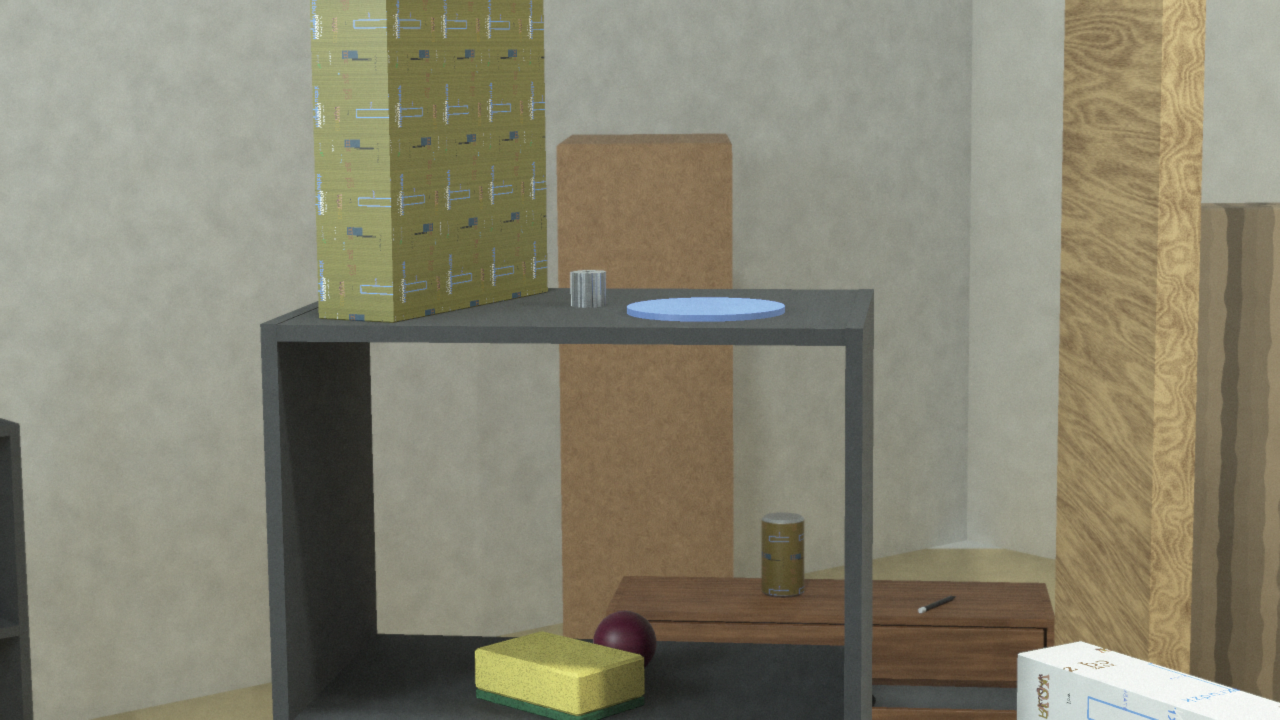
How far is the ball at (627, 634) from me, looking through this camera?
[A] 0.3 m
[B] 0.1 m
[C] 1.5 m
[D] 0.7 m
[C]
Estimate how far the gear at (588, 288) lies from the ball at (627, 634) in the physical scene.
[A] 0.4 m
[B] 0.6 m
[C] 1.1 m
[D] 0.2 m
[D]
Say the depth of the coaster at (705, 309).
[A] 0.2 m
[B] 0.4 m
[C] 1.4 m
[D] 0.8 m
[C]
Tell me if the sponge at (559, 677) is beyond 1.8 m from the camera.
[A] Yes
[B] No
[B]
Check: the gear at (588, 288) nearer than 1 m to camera?
[A] Yes
[B] No
[B]
depth from camera for the surface at (336, 557)
[A] 1.5 m
[B] 2.5 m
[A]
What's nearer the camera in this picture, the surface at (1267, 484) or the surface at (667, 698)?
[A] the surface at (667, 698)
[B] the surface at (1267, 484)
[A]
